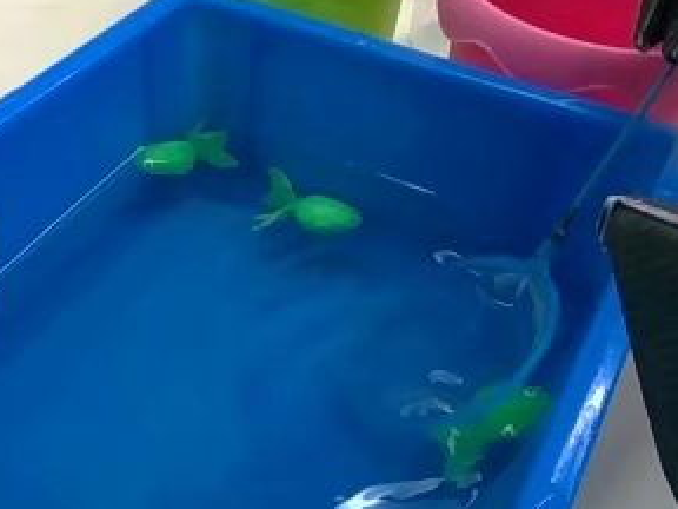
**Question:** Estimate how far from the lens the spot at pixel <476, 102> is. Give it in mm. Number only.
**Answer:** 316

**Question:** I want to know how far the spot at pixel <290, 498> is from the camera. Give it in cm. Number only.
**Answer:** 24.8

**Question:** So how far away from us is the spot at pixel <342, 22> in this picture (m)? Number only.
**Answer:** 0.376

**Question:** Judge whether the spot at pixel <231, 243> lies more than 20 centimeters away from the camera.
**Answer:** Yes

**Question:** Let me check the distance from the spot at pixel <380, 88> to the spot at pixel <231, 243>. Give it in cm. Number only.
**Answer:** 7.5

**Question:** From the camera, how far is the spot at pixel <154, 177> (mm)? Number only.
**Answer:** 355

